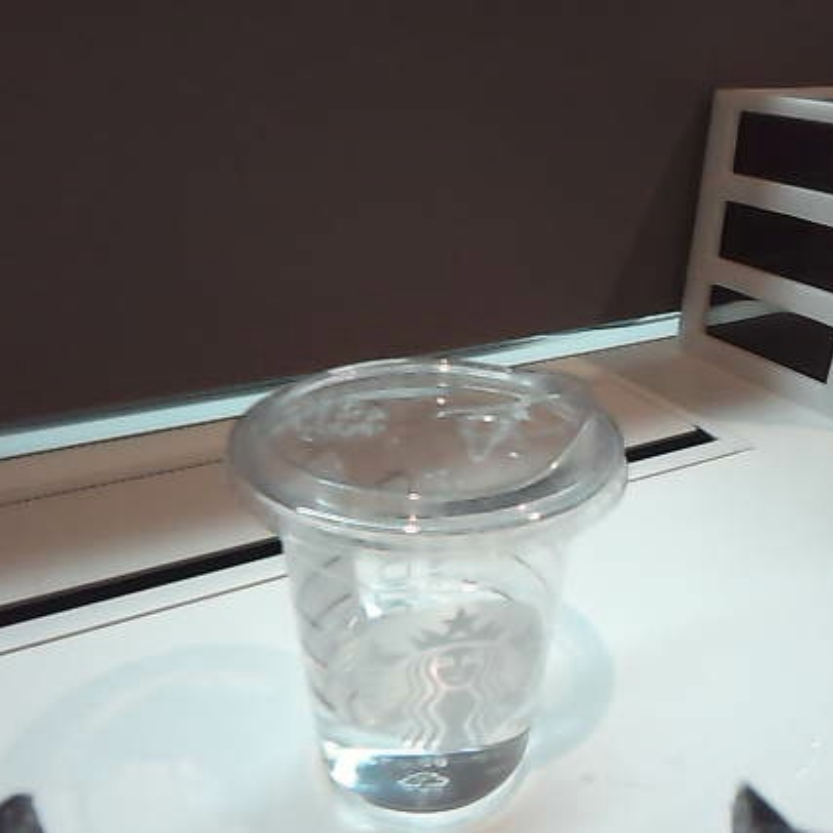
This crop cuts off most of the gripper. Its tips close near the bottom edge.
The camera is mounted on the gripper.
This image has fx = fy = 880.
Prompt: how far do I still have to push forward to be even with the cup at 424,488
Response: Roughly 105 millimeters

